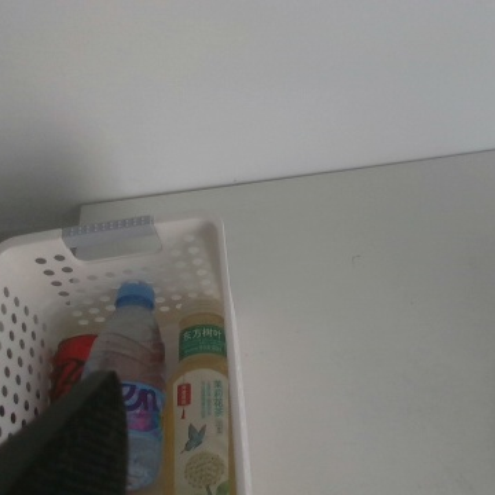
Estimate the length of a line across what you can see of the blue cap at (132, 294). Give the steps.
Real size: about 3.1 cm
Opposite edges: (117, 294), (154, 295)
Apparent size = sqrt((154 - 117)^2 + (295 - 294)^2) = 37 px
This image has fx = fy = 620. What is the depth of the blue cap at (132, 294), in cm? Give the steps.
Depth = focal length * real size / apparent size = 620 * 3.1 / 37 = 51.9 cm
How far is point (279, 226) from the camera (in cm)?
66.2
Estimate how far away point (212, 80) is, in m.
0.560
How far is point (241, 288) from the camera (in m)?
0.623
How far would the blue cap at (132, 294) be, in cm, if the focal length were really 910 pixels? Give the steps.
Depth = focal length * real size / apparent size = 910 * 3.1 / 37 = 76.2 cm
